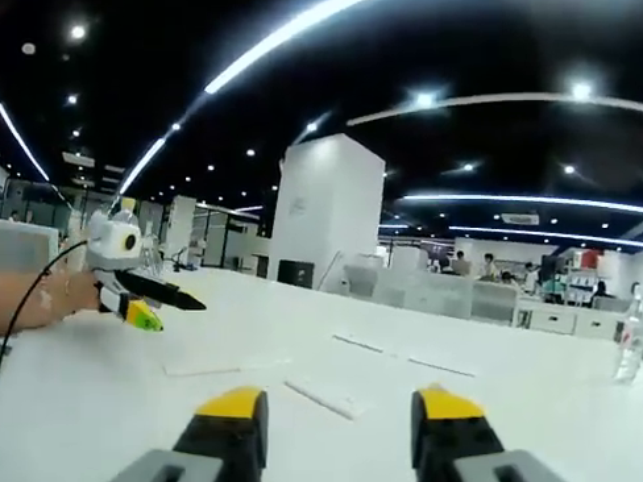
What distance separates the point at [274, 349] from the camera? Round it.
About 43 cm.
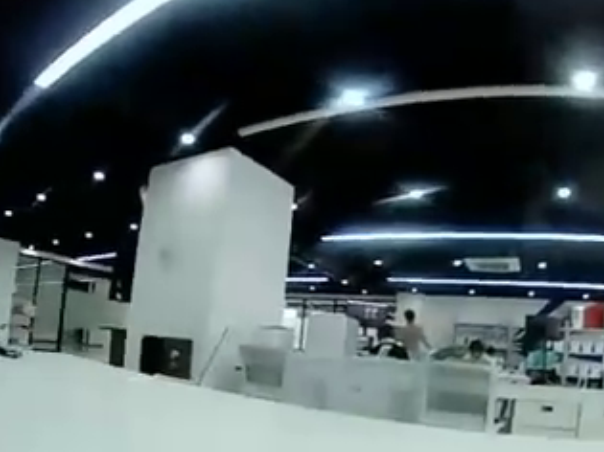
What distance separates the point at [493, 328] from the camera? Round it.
About 543 cm.
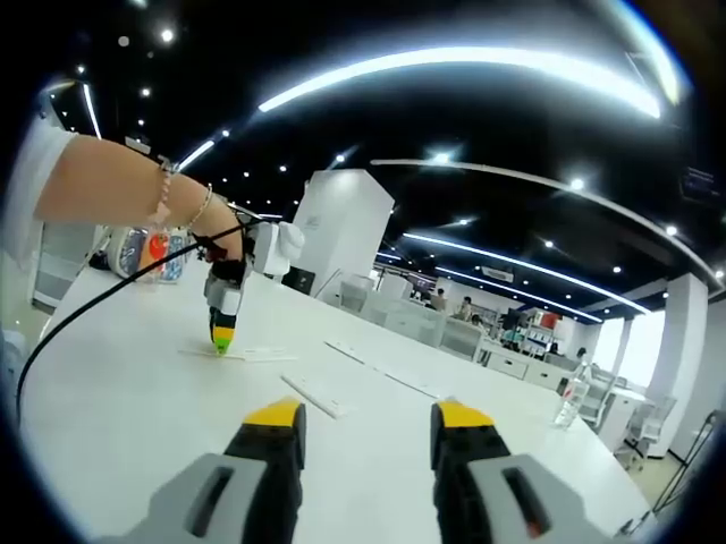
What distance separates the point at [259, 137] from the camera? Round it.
About 307 cm.
